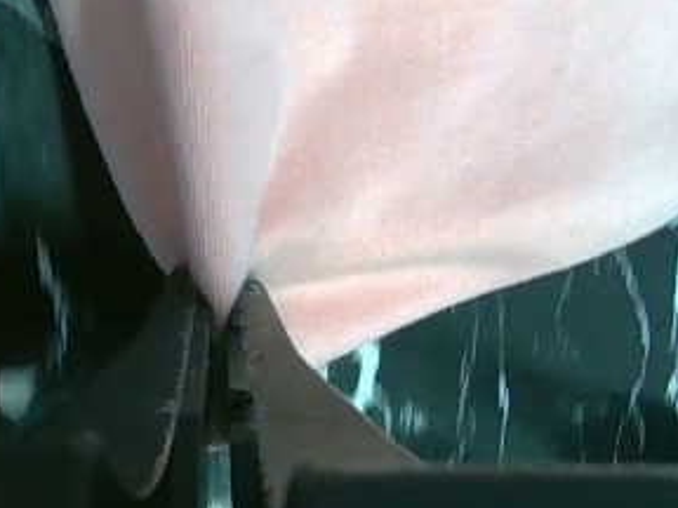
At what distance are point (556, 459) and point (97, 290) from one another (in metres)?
0.145

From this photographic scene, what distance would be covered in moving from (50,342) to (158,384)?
0.159ft

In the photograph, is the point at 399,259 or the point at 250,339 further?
the point at 399,259

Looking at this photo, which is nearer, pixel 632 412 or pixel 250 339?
pixel 250 339

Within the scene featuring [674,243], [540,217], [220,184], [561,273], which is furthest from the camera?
[674,243]

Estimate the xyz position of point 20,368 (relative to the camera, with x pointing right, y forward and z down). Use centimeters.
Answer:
(-4.8, 13.5, 1.7)

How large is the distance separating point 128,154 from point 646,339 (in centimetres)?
17.4

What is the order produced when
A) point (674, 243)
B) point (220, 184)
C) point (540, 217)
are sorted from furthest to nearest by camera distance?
point (674, 243)
point (540, 217)
point (220, 184)

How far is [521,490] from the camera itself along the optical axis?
0.123ft

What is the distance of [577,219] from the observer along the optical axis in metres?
0.205

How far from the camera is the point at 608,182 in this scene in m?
0.209

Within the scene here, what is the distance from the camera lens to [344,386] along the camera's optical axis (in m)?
0.098

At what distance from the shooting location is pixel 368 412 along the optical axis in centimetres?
9.2

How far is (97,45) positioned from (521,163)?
0.309 feet

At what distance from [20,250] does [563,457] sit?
16.3 cm

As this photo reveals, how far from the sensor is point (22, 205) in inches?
5.08

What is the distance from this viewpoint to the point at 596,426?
253 millimetres

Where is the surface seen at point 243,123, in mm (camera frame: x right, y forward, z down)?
(-15, 139, -20)

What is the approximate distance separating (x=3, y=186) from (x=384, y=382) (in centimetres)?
9.4

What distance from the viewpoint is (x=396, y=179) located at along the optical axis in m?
0.168

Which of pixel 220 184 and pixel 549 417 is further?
pixel 549 417

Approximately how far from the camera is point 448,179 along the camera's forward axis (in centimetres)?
17.6

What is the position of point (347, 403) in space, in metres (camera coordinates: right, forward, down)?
(0.001, 0.093, 0.015)
